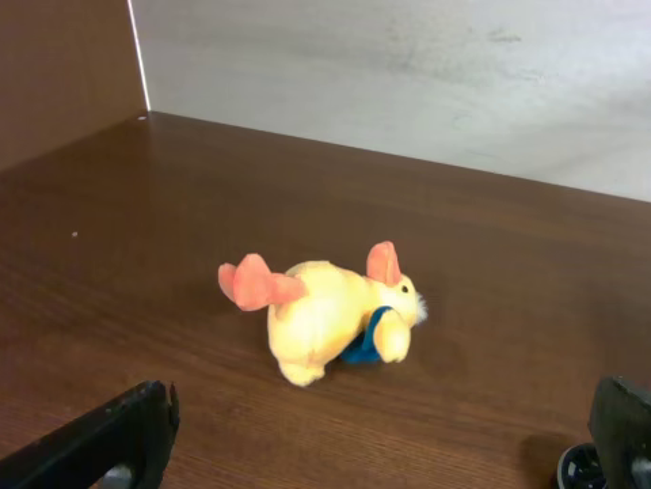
Q1. Across and up/down, how far is the small black wheel seen at column 585, row 462 from where the TCP is pointing (m)? Reply in plain English.
A1. Shift 0.109 m right and 0.141 m down.

Q2. Robot, how far are your fingertips from the yellow plush toy seen at column 345, row 314 (m)? Reply in plain English.
A2. About 0.186 m.

Q3. Project the fingertip-to-small black wheel seen at column 585, row 462 vector onto the approach axis: how long is it (m)? Reply in plain English.
A3. 0.093 m in the pointing direction.

